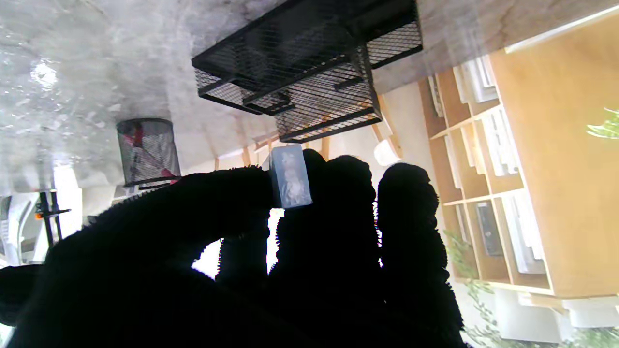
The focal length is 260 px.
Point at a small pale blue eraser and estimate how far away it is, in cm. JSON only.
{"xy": [287, 162], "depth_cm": 9.3}
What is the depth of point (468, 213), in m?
0.396
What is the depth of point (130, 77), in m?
0.279
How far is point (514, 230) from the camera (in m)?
0.363
